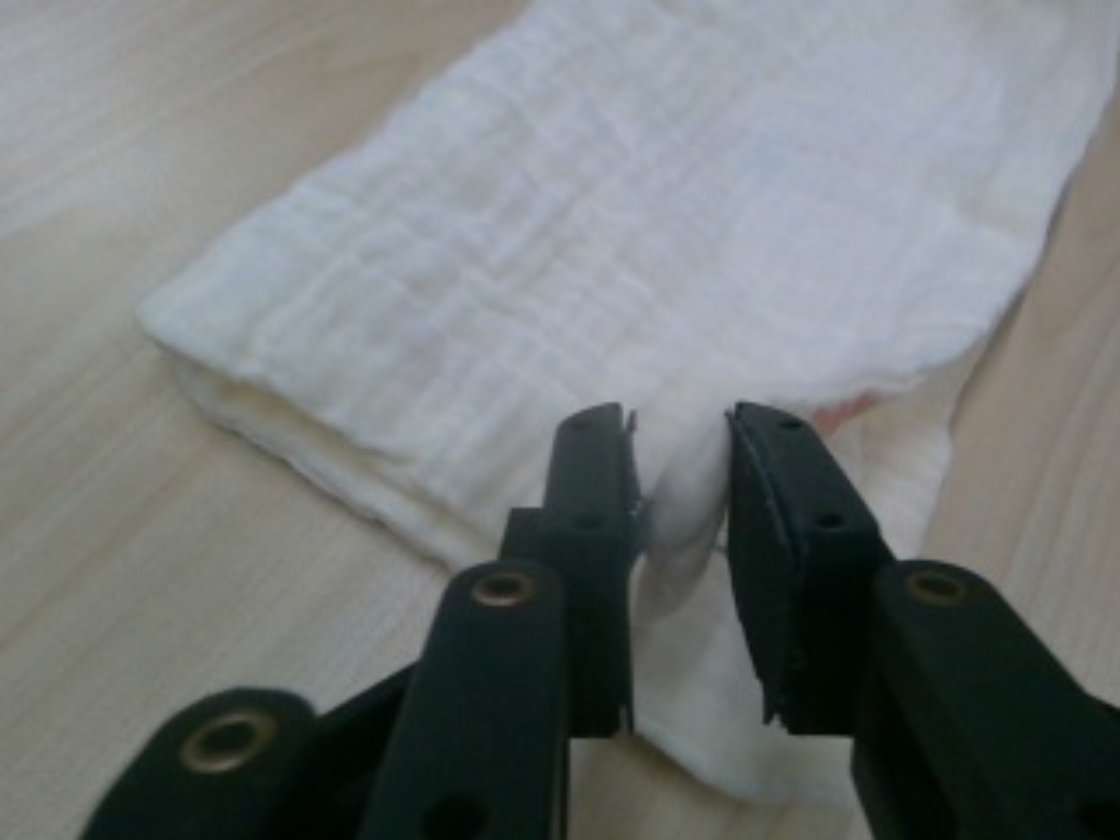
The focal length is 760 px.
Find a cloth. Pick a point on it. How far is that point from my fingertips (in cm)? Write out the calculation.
Where the fingertips would meet: pixel (670, 470), depth ≈ 11.4 cm
Cloth: pixel (701, 208), depth ≈ 17.2 cm
Ahead = object depth - fingertip depth = 17.2 - 11.4 = 5.8 cm
Right of the fingertips ≈ 1.2 cm
Down from the fingertips ≈ -5.6 cm
Straight-line distance = sqrt(ahead^2 + right^2 + down^2) = sqrt(5.8^2 + 1.2^2 + (-5.6)^2) = 8.2 cm
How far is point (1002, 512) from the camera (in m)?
0.14
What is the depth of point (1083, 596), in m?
0.14
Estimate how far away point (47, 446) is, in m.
0.13
